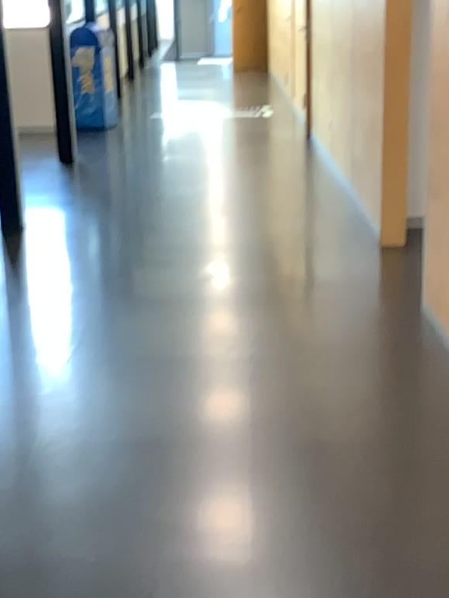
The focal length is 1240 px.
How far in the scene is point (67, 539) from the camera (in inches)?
143

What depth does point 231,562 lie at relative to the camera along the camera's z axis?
3440 millimetres

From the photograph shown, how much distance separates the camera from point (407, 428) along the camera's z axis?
4.48 meters

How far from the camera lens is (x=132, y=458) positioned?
4.24 metres

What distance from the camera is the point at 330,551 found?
350 cm
